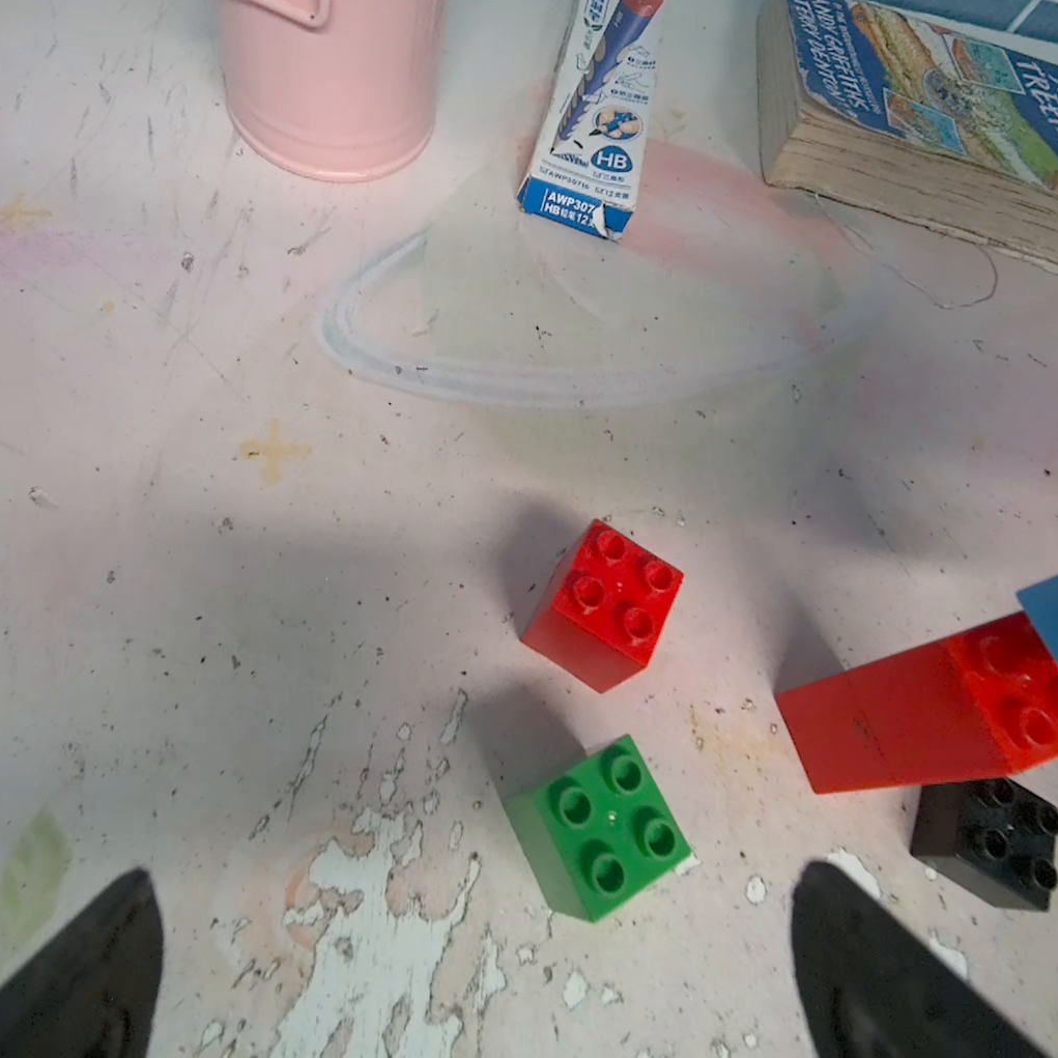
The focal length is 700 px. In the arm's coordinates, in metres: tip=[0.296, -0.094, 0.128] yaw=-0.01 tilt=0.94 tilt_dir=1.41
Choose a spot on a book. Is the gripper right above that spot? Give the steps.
Book: pixel (930, 127)
Going straight down, the gripper lands at: (390, 860)
Error right in the picture ≈ 0.237 m
Error up in the picture ≈ 0.289 m
Picture right, in the arm's axes = (cos(yaw), sin(yaw)) = (cos(-0.01), sin(-0.01)) = (1.000, -0.010)
Picture up, in the arm's axes = (-sin(yaw), cos(yaw)) = (0.010, 1.000)
Move = error right × picture right + error up × picture up = 0.237 × (1.000, -0.010) + 0.289 × (0.010, 1.000) = (0.240, 0.287) m
New position = tip + move = (0.296, -0.094) + (0.240, 0.287) = (0.536, 0.193) m
Length of the move = √(0.240² + 0.287²) = 0.374 m
Lined up (within 0.02 m)? 0.374 ≥ 0.02, so no
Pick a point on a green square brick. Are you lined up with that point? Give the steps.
Green square brick: pixel (598, 831)
Going straight down, the gripper lands at: (390, 860)
Error right in the picture ≈ 0.049 m
Error up in the picture ≈ 0.006 m
Picture right, in the arm's axes = (cos(yaw), sin(yaw)) = (cos(-0.01), sin(-0.01)) = (1.000, -0.010)
Picture up, in the arm's axes = (-sin(yaw), cos(yaw)) = (0.010, 1.000)
Move = error right × picture right + error up × picture up = 0.049 × (1.000, -0.010) + 0.006 × (0.010, 1.000) = (0.049, 0.006) m
New position = tip + move = (0.296, -0.094) + (0.049, 0.006) = (0.345, -0.088) m
Length of the move = √(0.049² + 0.006²) = 0.049 m
Lined up (within 0.02 m)? 0.049 ≥ 0.02, so no
